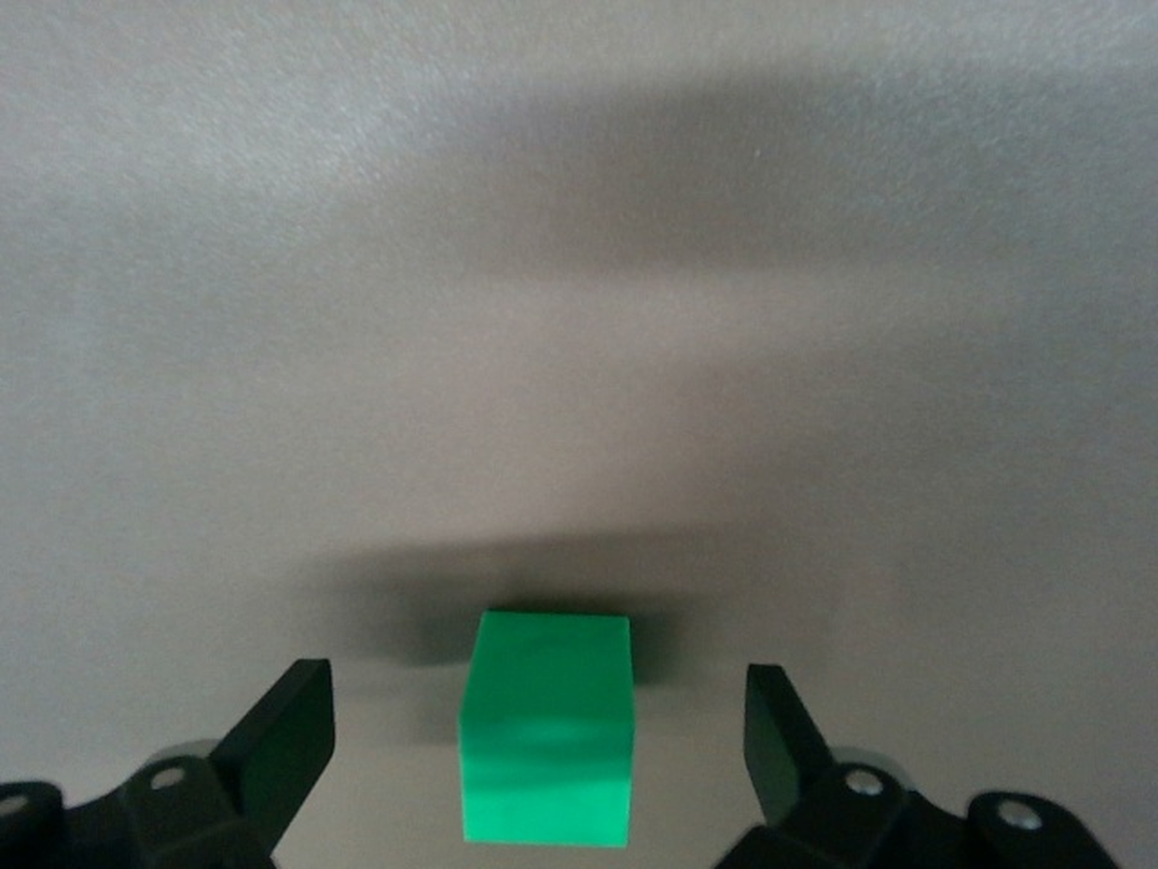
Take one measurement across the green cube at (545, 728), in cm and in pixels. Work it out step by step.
Physical size ≈ 3.3 cm
Edges: (458, 726), (633, 731)
Size in pixels = √((633 − 458)² + (731 − 726)²) = 175 px
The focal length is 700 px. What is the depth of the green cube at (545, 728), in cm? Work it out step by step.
Distance from the camera = focal length × physical size / size in pixels = 700 × 3.3 / 175 = 13.2 cm
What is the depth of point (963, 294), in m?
0.14
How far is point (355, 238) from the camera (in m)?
0.14
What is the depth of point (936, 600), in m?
0.16
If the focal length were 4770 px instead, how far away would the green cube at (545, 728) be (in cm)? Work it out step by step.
Distance from the camera = focal length × physical size / size in pixels = 4770 × 3.3 / 175 = 89.9 cm
